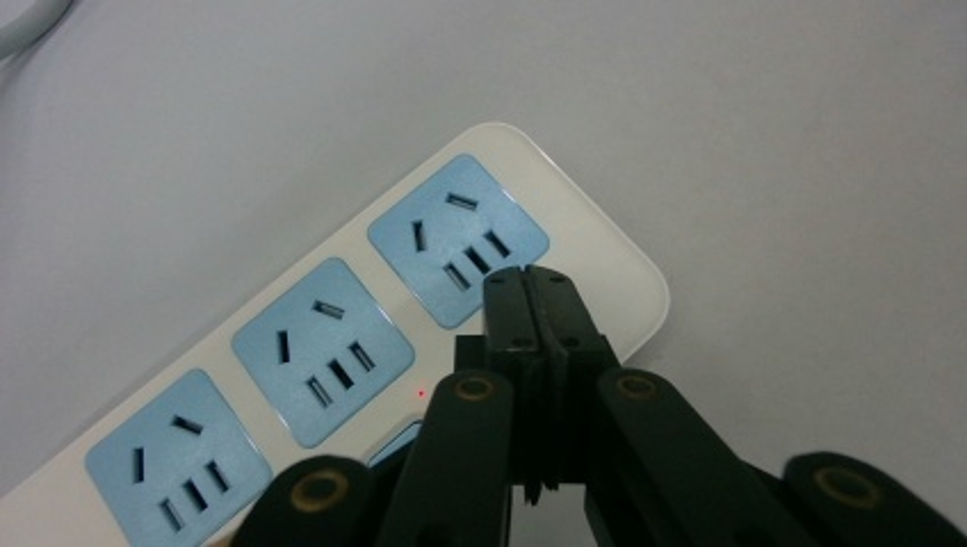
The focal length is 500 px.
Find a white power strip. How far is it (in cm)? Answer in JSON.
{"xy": [343, 343], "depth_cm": 12.0}
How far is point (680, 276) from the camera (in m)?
0.152
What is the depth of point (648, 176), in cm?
16.0
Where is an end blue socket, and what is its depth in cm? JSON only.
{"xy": [457, 240], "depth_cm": 12.5}
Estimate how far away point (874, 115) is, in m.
0.162
